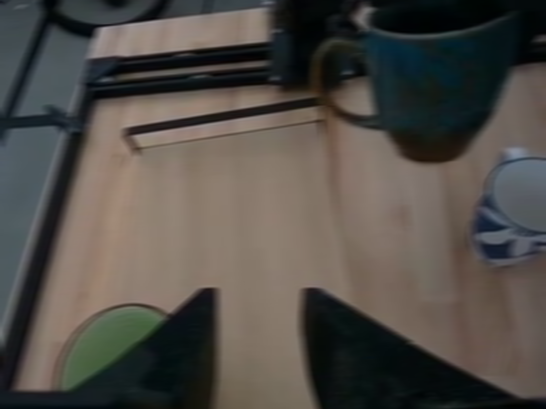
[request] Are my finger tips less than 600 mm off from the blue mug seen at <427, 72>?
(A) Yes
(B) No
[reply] A
